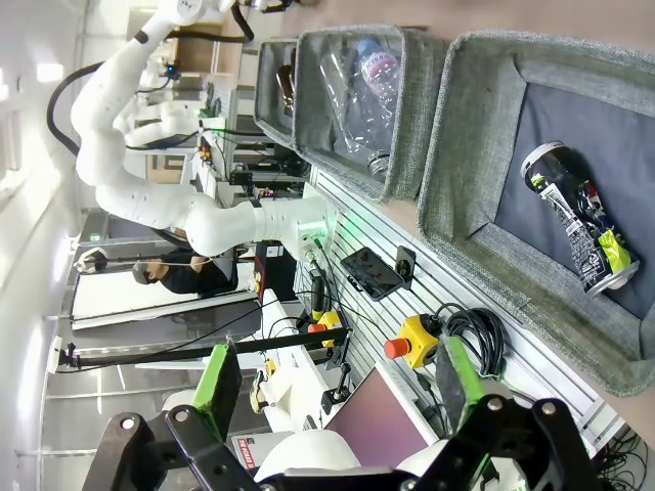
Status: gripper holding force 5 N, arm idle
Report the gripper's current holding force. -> The gripper's holding force is 5 N.
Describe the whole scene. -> The view is turned sideways and shows a bright lab or workshop with a white robot arm mounted at a metal-slatted workbench. Grey fabric bins along the bench hold a crushed can, clear plastic bottles and a dark brownish item. Black gripper parts with green pads show at the edge, and a person in dark clothes is in the background.
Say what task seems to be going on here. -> A robot setup appears to be sorting empty drink containers into separate fabric bins.
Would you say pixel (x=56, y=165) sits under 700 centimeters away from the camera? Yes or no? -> Yes
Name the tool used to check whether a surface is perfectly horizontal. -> A spirit level
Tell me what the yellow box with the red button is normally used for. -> Stopping a machine in an emergency
